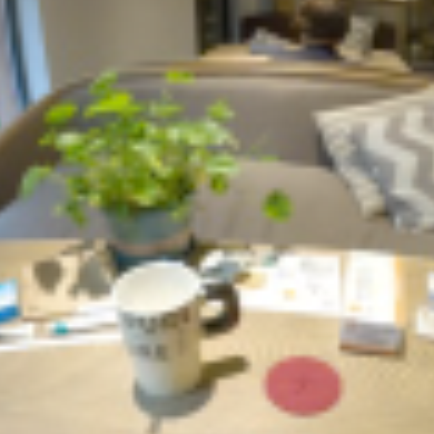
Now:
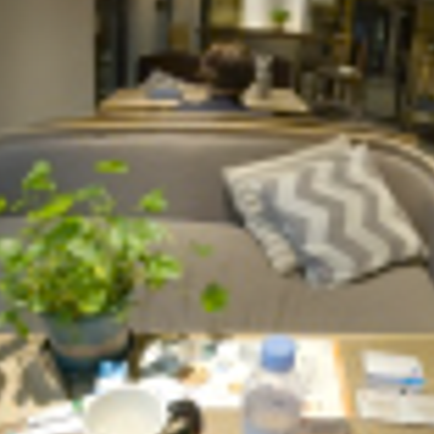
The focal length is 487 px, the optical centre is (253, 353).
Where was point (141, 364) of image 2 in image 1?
[200, 267]
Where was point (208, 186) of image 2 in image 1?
[301, 130]
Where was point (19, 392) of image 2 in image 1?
[74, 285]
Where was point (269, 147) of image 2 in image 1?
[361, 93]
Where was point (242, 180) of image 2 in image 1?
[332, 124]
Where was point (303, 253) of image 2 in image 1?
[391, 196]
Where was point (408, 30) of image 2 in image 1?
out of view
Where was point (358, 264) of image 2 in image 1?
out of view
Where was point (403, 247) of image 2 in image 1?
out of view
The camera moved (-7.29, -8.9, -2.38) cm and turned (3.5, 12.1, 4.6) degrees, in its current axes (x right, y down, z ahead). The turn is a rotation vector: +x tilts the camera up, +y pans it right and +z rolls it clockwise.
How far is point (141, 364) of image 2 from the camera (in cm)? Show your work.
Same point in image 1: (200, 267)
Lens distortion: small
With the camera's turn undone = (200, 267) rotated by (-3.5, -12.1, -4.6) degrees = (87, 303)
Parallax in y = 303 − 364 = -61 px
Pixels from centre = 303 − 353 = -50 px
Depth = (focal length × move down − pixels from centre × move ahead) / parallax = (487 × (-8.9) − (-50) × (-2.38)) / (-61) = (-4334.3 − 119) / (-61) = -4453.3 / (-61) = 73.0 cm
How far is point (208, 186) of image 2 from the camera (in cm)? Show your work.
Same point in image 1: (301, 130)
Lens distortion: too large to triangulate
Estimated depth ≈ 154.4 cm
